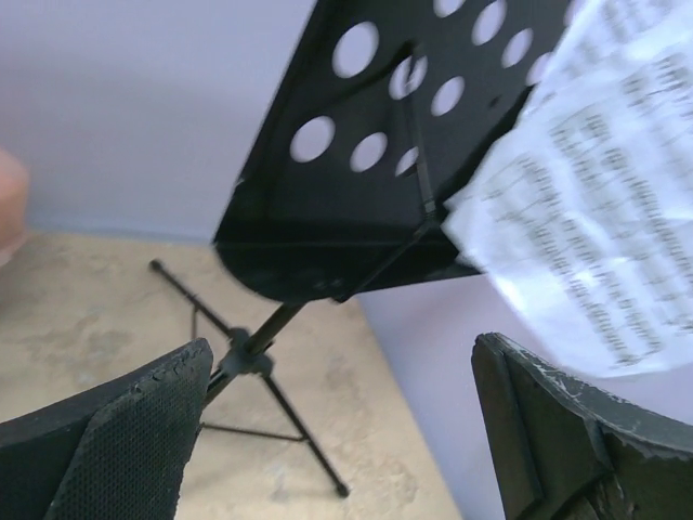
Find which of the surface at (609, 471) and the surface at (324, 220) lies farther from the camera. Return JSON. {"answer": "surface at (324, 220)"}
What's the depth of the surface at (450, 306) in this frame? (Unit: cm) Return JSON. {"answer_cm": 93}
how far away is the surface at (678, 287) from the camera in this shot
(Unit: cm) Return JSON. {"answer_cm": 27}
How far is the surface at (450, 306) from the surface at (678, 287)? (Unit: cm) Return JSON. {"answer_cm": 66}
Which one is less deep in the scene, the surface at (332, 315) or the surface at (108, 63)? Return JSON. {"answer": "surface at (108, 63)"}
